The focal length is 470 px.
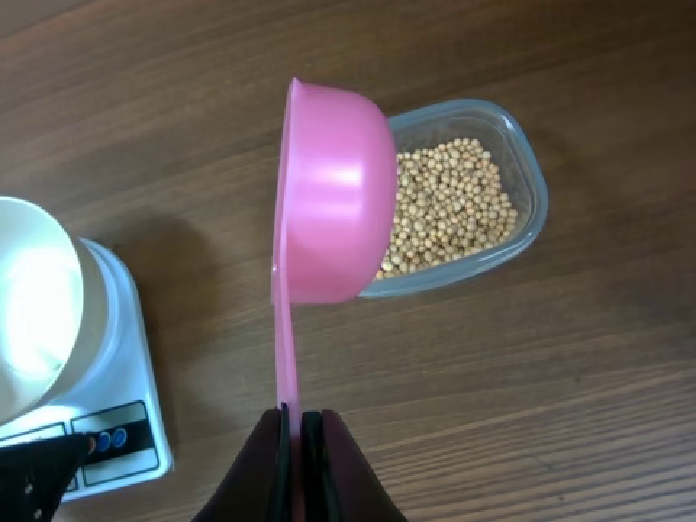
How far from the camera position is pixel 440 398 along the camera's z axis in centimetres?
36.5

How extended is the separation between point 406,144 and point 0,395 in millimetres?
371

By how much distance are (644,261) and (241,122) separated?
351 mm

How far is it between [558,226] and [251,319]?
25.7cm

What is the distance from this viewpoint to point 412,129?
0.343m

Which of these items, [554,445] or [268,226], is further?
[268,226]

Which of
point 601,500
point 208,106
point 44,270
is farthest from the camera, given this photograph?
point 208,106

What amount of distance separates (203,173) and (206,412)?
211 millimetres

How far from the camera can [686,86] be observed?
0.399 metres

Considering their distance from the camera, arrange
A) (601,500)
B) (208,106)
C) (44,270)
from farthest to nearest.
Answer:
(208,106) → (44,270) → (601,500)

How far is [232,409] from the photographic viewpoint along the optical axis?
0.376 meters

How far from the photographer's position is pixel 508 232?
0.345 m

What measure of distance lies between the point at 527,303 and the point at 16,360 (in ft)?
1.356

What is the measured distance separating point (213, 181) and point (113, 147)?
4.50 inches

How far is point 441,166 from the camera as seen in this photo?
1.205ft

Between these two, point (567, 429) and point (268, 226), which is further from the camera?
point (268, 226)

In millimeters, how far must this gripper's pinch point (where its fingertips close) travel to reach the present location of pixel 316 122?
76

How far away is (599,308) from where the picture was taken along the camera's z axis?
36.9 cm

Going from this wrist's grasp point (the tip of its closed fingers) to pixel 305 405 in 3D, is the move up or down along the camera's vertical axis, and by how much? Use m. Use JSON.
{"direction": "down", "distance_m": 0.080}

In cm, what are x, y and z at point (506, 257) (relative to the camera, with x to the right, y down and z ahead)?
(10.2, -0.2, 31.7)

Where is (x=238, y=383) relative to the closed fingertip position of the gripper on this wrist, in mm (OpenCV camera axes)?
(-81, 66, 285)

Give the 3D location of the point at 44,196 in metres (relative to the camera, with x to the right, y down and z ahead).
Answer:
(-0.299, -0.064, 0.434)

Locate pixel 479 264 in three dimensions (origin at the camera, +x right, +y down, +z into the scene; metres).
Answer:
(0.084, 0.002, 0.313)

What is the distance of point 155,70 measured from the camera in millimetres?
452

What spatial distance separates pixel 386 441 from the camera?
36.1cm

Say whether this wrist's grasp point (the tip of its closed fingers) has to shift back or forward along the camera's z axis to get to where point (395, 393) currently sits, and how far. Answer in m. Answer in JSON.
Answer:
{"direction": "forward", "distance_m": 0.274}
